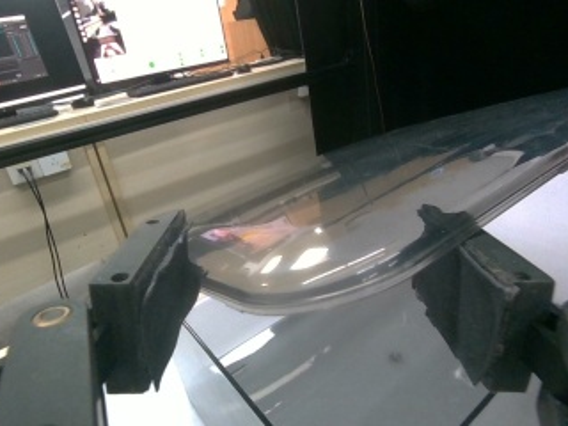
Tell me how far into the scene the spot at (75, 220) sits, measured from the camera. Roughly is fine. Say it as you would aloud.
One hundred twenty-five centimetres.
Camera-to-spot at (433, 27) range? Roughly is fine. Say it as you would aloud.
One hundred twenty-five centimetres.
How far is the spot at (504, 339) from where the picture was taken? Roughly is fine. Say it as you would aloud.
Seven centimetres.
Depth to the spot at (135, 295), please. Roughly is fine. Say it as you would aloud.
Seven centimetres.
